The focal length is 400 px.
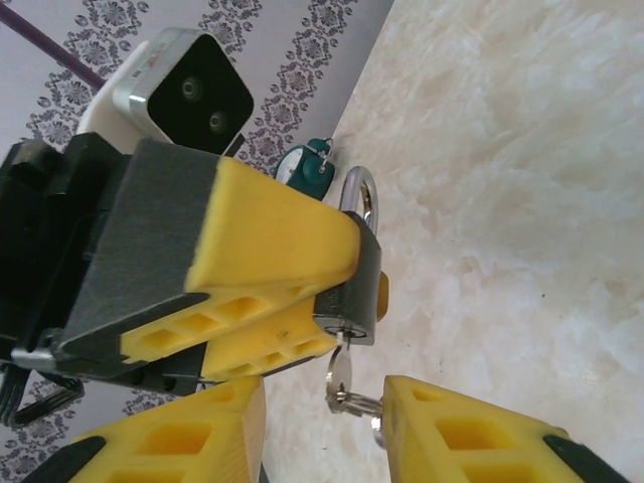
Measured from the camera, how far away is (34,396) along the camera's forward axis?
22.77 inches

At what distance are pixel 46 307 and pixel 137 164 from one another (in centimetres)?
4.4

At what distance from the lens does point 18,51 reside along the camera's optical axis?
50.6 cm

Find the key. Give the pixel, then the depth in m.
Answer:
(338, 372), 0.100 m

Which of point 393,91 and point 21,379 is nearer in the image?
point 21,379

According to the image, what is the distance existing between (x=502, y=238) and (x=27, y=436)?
27.91 inches

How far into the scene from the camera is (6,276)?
0.100 m

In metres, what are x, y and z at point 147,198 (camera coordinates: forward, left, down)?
(0.099, 0.044, -0.012)

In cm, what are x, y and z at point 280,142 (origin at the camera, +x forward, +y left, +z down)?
(66.0, 7.0, -17.2)

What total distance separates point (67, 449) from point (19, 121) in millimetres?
615

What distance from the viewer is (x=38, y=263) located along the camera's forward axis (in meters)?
0.105

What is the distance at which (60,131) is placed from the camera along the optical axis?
538mm

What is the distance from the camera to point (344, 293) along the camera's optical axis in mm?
95

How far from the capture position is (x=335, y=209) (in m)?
0.096

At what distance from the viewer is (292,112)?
0.659 metres

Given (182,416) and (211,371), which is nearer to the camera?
(182,416)

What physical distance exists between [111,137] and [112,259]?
2.92 inches

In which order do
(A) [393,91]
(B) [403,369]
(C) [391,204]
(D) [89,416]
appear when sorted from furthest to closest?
(D) [89,416] > (A) [393,91] > (C) [391,204] > (B) [403,369]
